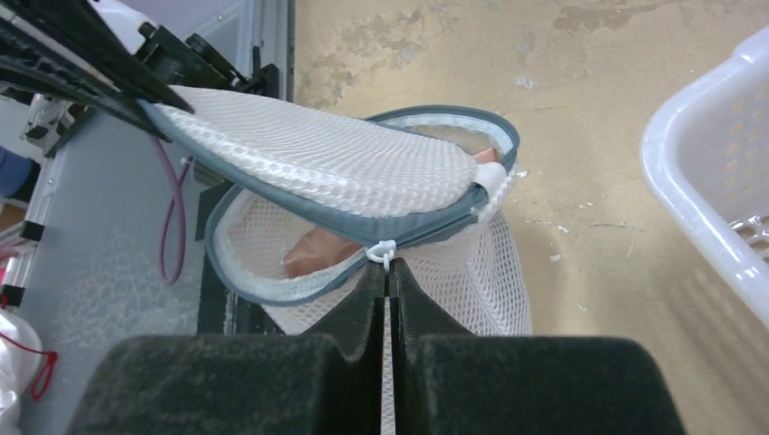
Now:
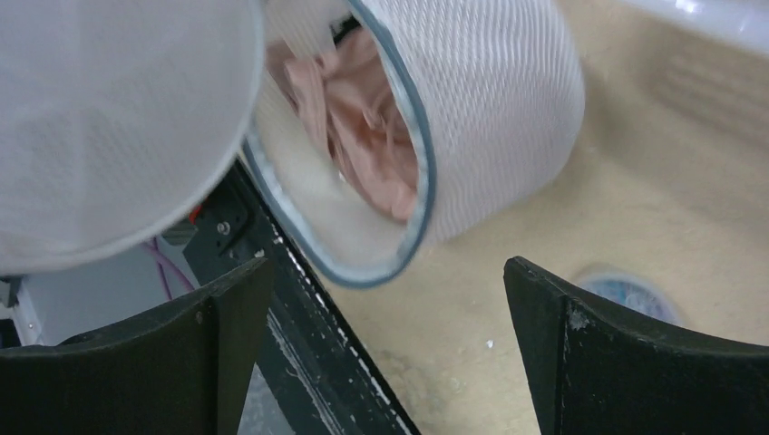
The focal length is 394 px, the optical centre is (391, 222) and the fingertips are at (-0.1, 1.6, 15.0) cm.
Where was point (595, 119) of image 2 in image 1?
[599, 284]
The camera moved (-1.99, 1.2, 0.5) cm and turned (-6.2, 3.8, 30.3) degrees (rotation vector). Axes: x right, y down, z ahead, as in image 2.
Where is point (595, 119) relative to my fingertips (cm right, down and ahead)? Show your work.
Match in image 1: (599, 284)
Lens distortion: small
Without the rotation = (599, 284) rotated by (6.2, -3.8, -30.3) degrees = (560, 138)
Parallax in x = 560 − 595 = -35 px
Pixels from centre = 560 − 391 = 169 px
Depth = (focal length × move right − pixels from centre × move ahead) ÷ parallax = (394 × (-1.99) − 169 × 0.5) ÷ (-35) = (-784.06 − 84.5) ÷ (-35) = -868.56 ÷ (-35) = 24.8 cm
Right of the camera ≈ 13.0 cm
Down from the camera ≈ -6.6 cm
Offset = (right, down, depth) − fingertips = (13.0, -6.6, 24.8) − (-0.1, 1.6, 15.0) = (13.1, -8.2, 9.8) cm
Between the fingers? no
